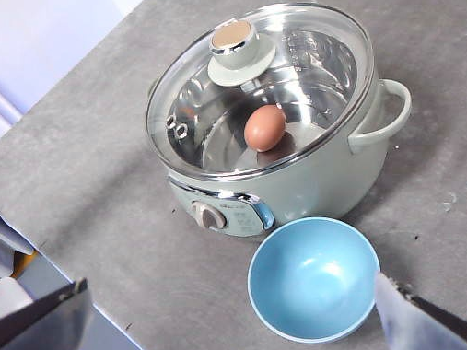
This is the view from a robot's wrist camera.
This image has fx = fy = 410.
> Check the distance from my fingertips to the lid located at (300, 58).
37.5 centimetres.
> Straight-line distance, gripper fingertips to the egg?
33.9 centimetres.
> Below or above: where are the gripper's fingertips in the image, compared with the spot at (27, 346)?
Above.
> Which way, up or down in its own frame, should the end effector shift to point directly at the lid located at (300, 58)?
Up.
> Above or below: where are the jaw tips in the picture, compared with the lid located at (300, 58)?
Below.
